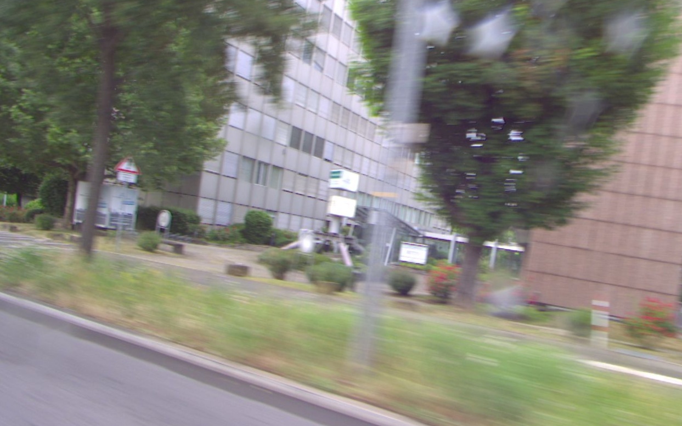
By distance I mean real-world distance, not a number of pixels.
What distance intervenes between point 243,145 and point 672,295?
1153 inches

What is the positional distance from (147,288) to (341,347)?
417 centimetres

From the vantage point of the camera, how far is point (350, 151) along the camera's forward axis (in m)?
51.5

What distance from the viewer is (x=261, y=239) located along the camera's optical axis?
36.1 meters

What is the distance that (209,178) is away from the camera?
37.8 m

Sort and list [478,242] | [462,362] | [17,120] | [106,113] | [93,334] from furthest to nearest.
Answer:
[17,120], [478,242], [106,113], [93,334], [462,362]

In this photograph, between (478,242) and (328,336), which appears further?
(478,242)

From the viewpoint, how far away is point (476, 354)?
552 cm

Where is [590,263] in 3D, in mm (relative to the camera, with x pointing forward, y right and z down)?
(20914, 10184, 1944)

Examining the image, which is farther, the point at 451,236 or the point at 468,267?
the point at 451,236

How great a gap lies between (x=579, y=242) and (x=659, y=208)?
3.35 meters

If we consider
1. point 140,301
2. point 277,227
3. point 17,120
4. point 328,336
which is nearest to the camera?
point 328,336

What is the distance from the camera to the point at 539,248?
2163 centimetres

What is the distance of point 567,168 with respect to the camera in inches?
530

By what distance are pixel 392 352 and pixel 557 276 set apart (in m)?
17.5

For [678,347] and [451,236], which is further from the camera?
[451,236]

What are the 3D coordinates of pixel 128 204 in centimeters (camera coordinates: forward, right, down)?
(2894, -1047, -33)

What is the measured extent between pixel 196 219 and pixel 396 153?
103 feet

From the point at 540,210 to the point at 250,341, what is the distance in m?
10.0

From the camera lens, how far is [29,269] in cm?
1102

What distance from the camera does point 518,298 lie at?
1831 centimetres

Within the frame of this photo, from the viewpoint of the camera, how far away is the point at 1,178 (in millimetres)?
43313

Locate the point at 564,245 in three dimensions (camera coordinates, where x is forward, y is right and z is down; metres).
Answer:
(21.31, 9.18, 1.26)
